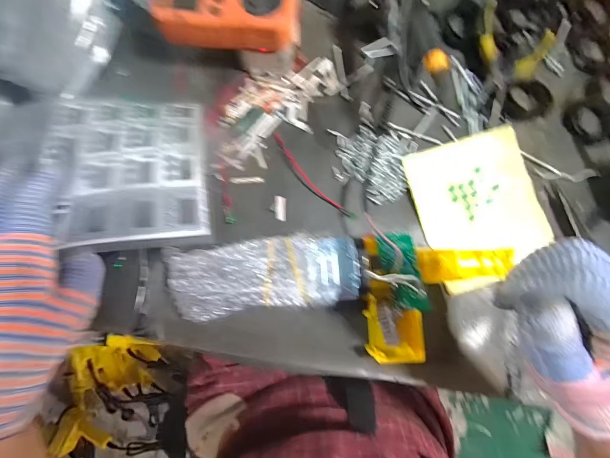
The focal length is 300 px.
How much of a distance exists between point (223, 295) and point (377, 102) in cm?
26.7

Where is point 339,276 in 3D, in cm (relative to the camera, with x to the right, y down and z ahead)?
(3.3, 4.5, 28.5)

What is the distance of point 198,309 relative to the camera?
0.287 metres

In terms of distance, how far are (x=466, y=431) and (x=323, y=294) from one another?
1139 millimetres

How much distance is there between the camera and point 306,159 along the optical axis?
1.090 feet

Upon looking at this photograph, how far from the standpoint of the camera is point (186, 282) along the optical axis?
0.291m

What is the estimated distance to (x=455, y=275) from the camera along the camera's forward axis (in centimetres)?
30.4

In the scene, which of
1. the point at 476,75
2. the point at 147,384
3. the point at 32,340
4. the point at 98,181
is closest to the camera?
the point at 32,340

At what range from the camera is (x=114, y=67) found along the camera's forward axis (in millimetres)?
338

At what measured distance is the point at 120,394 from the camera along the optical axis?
0.882 meters

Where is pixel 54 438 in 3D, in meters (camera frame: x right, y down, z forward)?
(-0.749, 0.625, 0.903)

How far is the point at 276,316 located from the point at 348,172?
6.66 inches

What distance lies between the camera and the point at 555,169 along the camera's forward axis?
0.349 m

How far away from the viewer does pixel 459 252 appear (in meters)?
0.307

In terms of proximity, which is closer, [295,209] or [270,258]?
[270,258]

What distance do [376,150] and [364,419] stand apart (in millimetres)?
288

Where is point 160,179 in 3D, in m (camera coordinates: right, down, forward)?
(-0.120, -0.041, 0.251)

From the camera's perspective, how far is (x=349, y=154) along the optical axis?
0.333 m

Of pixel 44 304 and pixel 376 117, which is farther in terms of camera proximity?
pixel 376 117

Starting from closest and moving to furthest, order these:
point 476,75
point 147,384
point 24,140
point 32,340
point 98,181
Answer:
1. point 32,340
2. point 98,181
3. point 24,140
4. point 476,75
5. point 147,384

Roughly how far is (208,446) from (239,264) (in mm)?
252

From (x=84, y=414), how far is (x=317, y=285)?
1.098m
